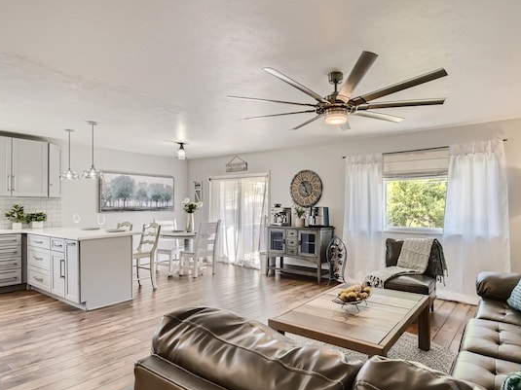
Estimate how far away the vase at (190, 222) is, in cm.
591.4
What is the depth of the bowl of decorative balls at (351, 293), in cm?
253.7
